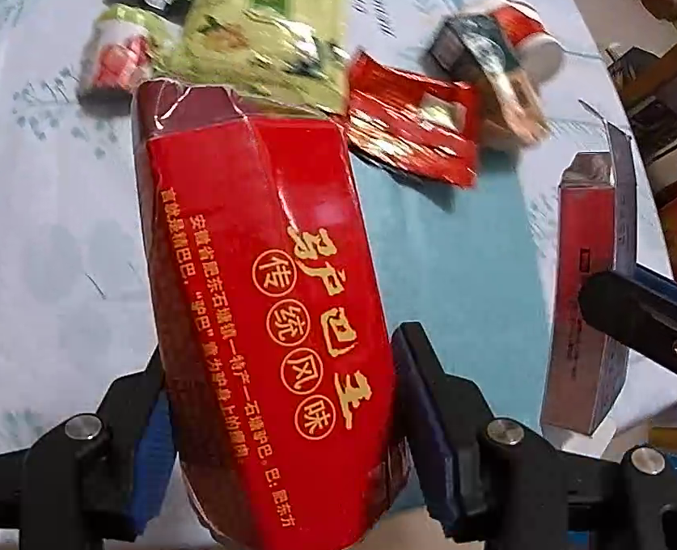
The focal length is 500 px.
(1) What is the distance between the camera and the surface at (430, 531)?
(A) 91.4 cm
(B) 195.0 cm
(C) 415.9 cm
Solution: A
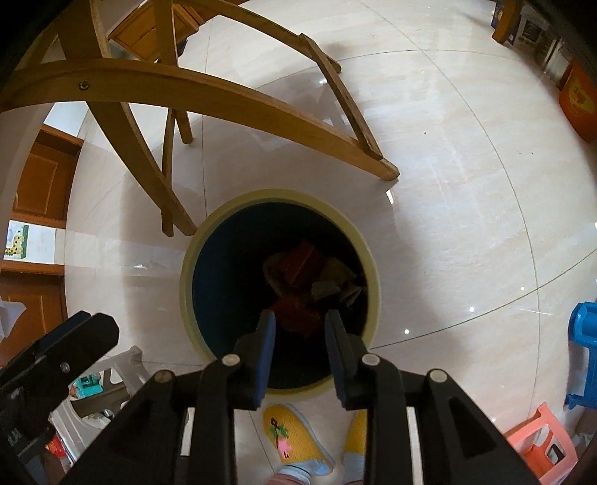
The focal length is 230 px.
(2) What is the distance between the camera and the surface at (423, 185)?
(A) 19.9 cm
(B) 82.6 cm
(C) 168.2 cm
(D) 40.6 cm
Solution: D
